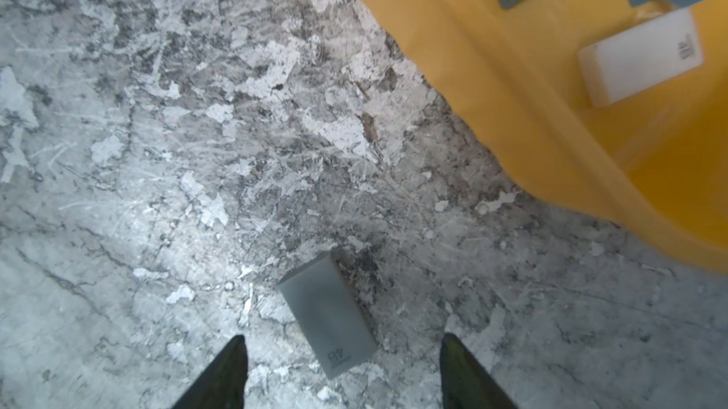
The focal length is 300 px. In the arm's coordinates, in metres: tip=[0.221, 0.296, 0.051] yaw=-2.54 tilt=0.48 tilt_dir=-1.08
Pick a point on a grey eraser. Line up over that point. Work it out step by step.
Grey eraser: pixel (328, 314)
Spot straight below the gripper: (343, 316)
Offset right in the picture ≈ -0.007 m
Offset up in the picture ≈ 0.001 m
Picture right, in the arm's axes = (cos(yaw), sin(yaw)) = (cos(-2.54), sin(-2.54)) = (-0.824, -0.566)
Picture up, in the arm's axes = (-sin(yaw), cos(yaw)) = (0.566, -0.824)
Move = offset right × picture right + offset up × picture up = -0.007 × (-0.824, -0.566) + 0.001 × (0.566, -0.824) = (0.006, 0.003) m
New position = tip + move = (0.221, 0.296) + (0.006, 0.003) = (0.227, 0.299) m
Length of the move = √(0.006² + 0.003²) = 0.007 m
Lined up already (within 0.02 m)? 0.007 < 0.02, so yes
